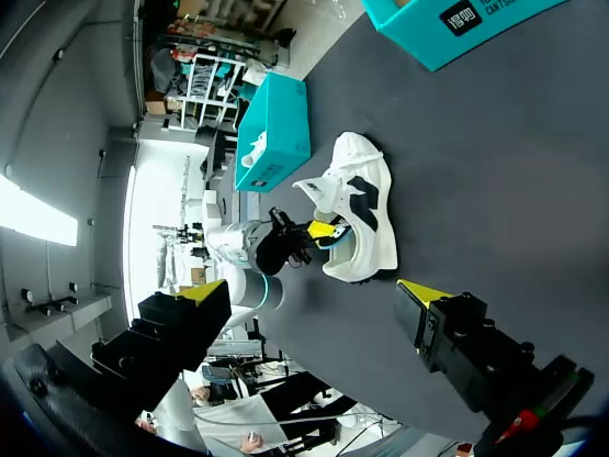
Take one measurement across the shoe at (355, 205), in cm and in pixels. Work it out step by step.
Real span ≈ 13.5 cm
Edges: (316, 219), (387, 194)
Span in the image = √((387 − 316)² + (219 − 194)²) = 75 px
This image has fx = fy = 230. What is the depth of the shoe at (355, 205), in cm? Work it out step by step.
Distance from the camera = focal length × real span / span in the image = 230 × 13.5 / 75 = 41.4 cm
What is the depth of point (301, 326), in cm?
64.6
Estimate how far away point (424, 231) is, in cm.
33.3
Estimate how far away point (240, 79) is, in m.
3.510
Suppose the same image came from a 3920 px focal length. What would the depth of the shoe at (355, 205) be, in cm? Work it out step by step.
Distance from the camera = focal length × real span / span in the image = 3920 × 13.5 / 75 = 705.6 cm
